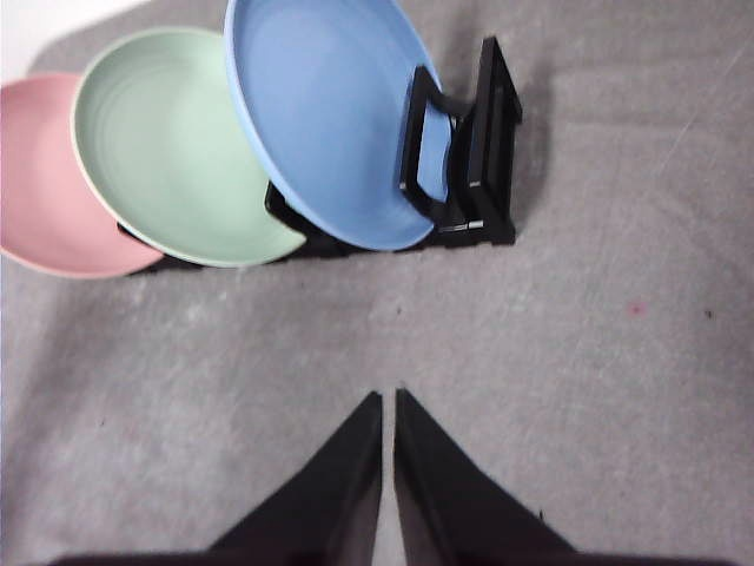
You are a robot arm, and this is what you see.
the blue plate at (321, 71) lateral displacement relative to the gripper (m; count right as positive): -0.043
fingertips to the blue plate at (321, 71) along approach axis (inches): 10.5
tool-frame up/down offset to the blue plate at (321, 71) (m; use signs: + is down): -0.074
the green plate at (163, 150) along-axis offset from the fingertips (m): 0.316
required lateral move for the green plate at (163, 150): left
